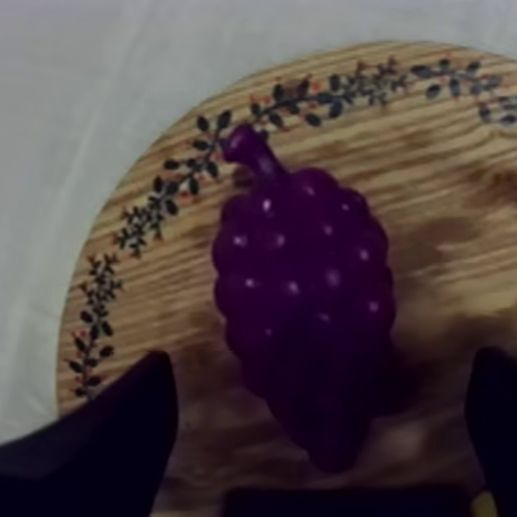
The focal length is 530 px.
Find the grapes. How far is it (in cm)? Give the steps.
Location: (301, 296)
Opposite edges: (215, 301), (394, 292)
Apparent size = √((394 - 215)² + (301 - 292)²) = 179 px
Real size ≈ 6.5 cm
Depth = focal length · real size / apparent size = 530 · 6.5 / 179 = 19.2 cm
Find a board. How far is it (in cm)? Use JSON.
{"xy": [480, 206], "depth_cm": 22.0}
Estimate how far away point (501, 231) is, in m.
0.218
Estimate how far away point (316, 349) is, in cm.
18.2
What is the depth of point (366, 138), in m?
0.227
